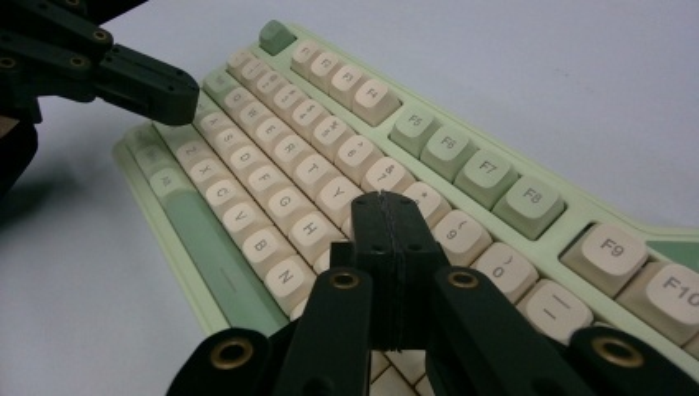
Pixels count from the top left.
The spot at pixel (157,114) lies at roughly 17cm from the camera.
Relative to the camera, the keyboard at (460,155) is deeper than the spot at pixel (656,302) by 4cm.
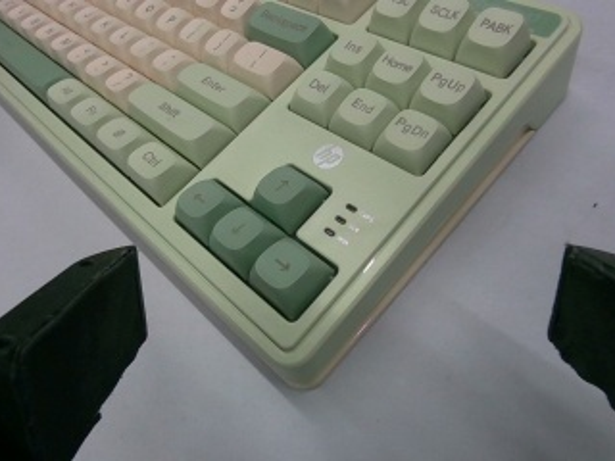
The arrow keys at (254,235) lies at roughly 12cm from the camera.
